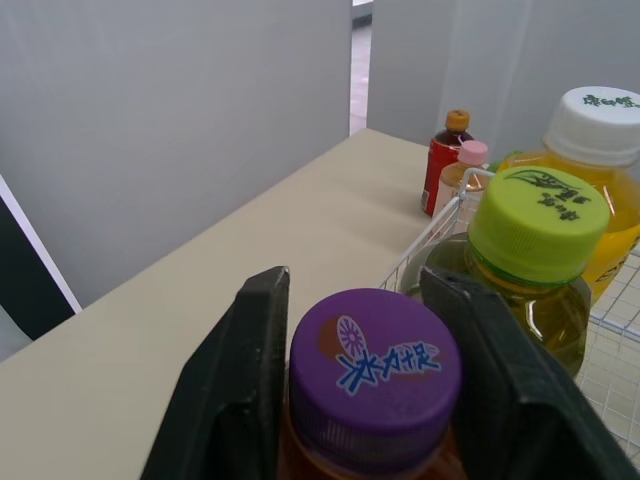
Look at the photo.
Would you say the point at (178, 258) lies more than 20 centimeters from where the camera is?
yes

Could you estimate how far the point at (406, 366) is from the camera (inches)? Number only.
2.6

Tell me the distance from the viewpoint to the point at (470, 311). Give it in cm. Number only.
7.2

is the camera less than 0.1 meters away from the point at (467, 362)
yes

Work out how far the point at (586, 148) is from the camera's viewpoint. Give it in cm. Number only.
13.8

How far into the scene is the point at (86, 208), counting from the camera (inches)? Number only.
22.4

